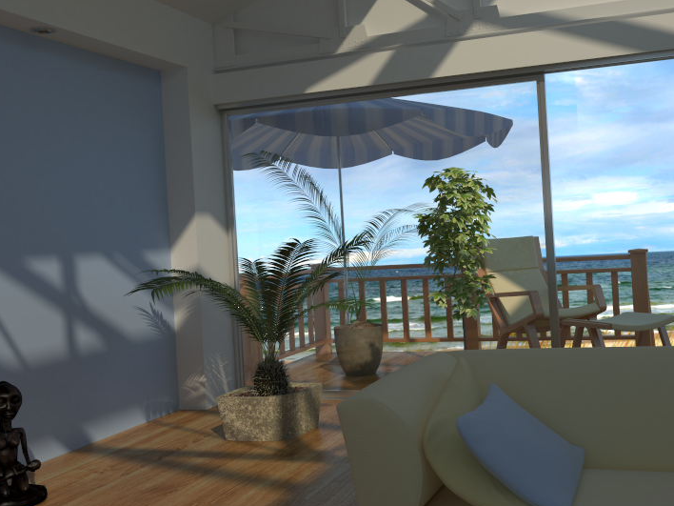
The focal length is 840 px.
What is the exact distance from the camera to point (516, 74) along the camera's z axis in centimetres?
504

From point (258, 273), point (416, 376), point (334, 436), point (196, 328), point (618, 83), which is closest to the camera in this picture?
point (416, 376)

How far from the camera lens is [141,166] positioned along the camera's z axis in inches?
208

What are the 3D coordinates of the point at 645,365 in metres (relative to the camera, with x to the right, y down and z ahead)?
(0.94, 0.34, 2.55)

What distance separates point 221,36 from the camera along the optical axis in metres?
5.73

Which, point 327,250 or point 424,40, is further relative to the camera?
point 327,250

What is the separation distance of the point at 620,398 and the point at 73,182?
10.7ft

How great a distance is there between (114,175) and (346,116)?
1514mm

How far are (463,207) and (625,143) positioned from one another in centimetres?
719

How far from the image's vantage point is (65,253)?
4602 millimetres

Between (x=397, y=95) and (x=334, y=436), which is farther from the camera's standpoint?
(x=397, y=95)

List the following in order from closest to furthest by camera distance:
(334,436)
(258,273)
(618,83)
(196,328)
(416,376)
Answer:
(416,376), (334,436), (258,273), (196,328), (618,83)

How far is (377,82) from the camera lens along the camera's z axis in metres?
5.27

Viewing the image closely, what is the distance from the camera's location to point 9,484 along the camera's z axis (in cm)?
400

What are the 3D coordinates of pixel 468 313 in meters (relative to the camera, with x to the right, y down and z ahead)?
(0.70, 0.32, 4.44)

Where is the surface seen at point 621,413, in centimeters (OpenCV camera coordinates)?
(85, 48, 249)

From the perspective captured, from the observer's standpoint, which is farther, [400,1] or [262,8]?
[262,8]

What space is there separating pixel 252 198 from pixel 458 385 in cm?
359

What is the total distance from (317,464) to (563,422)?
67.0 inches

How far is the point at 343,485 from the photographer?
3.62 m

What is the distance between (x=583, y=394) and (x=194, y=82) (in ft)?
12.3

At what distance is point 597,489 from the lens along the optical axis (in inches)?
86.2

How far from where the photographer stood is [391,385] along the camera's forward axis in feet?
7.50
